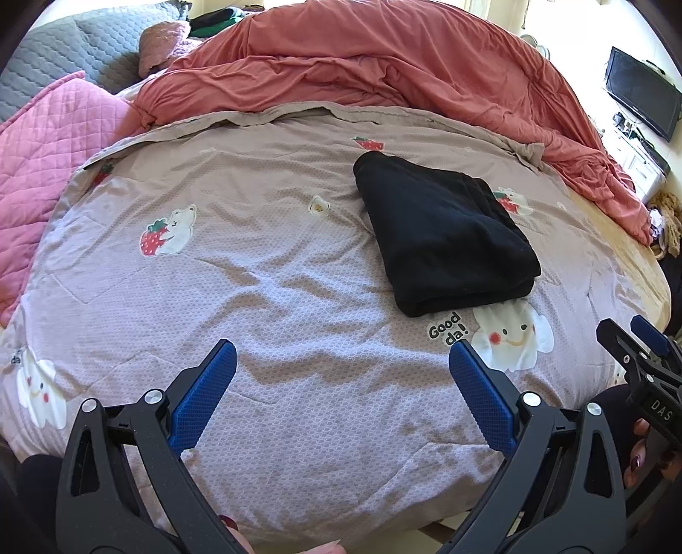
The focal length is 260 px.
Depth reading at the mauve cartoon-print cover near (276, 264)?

277 mm

